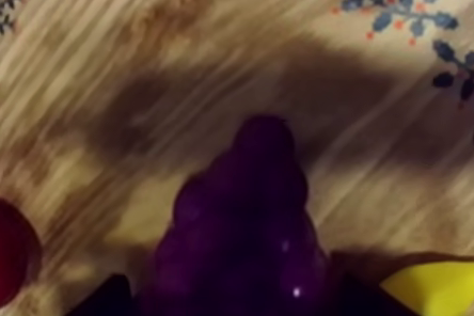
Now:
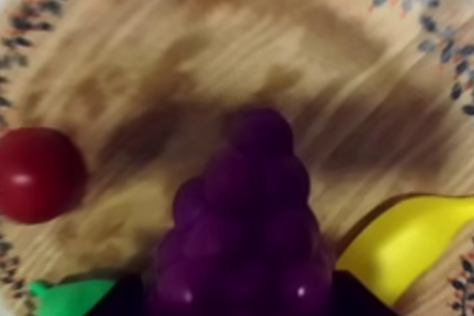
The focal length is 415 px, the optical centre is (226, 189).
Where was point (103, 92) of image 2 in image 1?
[44, 154]
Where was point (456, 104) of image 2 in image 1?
out of view
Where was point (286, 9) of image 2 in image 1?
[260, 40]
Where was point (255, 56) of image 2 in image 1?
[223, 103]
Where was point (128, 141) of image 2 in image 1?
[80, 211]
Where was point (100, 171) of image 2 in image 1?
[53, 244]
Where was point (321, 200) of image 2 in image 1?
hidden
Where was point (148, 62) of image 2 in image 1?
[93, 117]
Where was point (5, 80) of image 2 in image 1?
out of view
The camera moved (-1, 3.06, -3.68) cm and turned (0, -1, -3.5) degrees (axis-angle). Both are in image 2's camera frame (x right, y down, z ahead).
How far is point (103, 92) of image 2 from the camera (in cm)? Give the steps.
Same point in image 1: (44, 154)
Lens distortion: too large to triangulate
Depth ≈ 20.3 cm
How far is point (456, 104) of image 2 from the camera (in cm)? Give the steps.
Same point in image 1: out of view, so can't triangulate
Depth ≈ 16.5 cm
